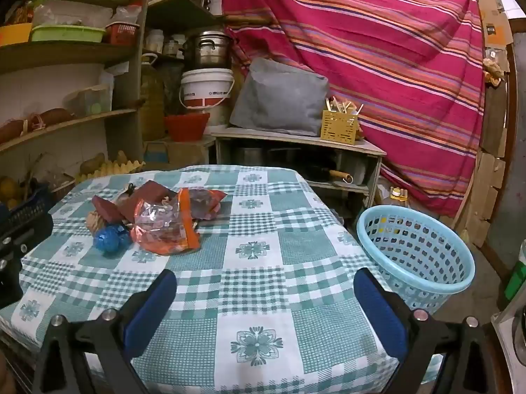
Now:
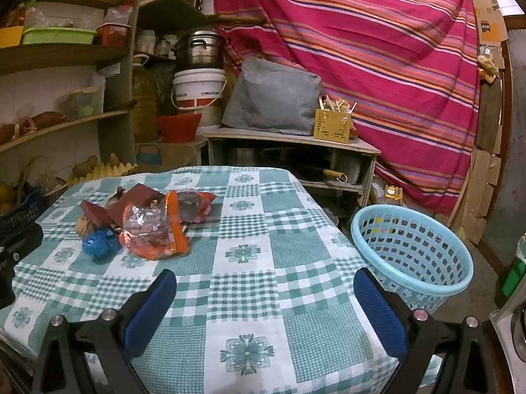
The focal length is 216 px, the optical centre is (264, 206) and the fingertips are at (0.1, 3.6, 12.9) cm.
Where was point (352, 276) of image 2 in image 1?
[355, 274]
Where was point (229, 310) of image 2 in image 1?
[239, 304]
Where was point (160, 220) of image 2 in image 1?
[172, 216]
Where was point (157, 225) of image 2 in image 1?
[169, 221]
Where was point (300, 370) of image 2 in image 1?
[307, 361]
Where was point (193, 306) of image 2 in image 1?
[204, 300]
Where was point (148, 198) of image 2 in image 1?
[159, 195]
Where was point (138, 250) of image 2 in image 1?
[149, 245]
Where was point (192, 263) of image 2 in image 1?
[203, 259]
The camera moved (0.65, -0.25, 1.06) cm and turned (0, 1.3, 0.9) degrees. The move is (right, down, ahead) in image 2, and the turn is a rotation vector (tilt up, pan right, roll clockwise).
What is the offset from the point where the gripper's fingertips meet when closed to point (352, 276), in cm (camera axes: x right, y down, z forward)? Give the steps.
Match in image 1: (355, 274)
Lens distortion: too large to triangulate
Estimated depth ~ 24.4 cm
Right of the camera ~ 11.0 cm
Down from the camera ~ 8.8 cm
Offset = (right, down, depth) - fingertips = (11.0, 8.8, 24.4) - (0.1, 3.6, 12.9) = (10.9, 5.2, 11.5) cm
Between the fingers? no
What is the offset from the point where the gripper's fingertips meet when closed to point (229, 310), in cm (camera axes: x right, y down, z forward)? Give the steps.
Match in image 1: (239, 304)
Lens distortion: too large to triangulate
Estimated depth ~ 20.4 cm
Right of the camera ~ -3.6 cm
Down from the camera ~ 10.9 cm
Offset = (right, down, depth) - fingertips = (-3.6, 10.9, 20.4) - (0.1, 3.6, 12.9) = (-3.7, 7.3, 7.5) cm
Between the fingers? no
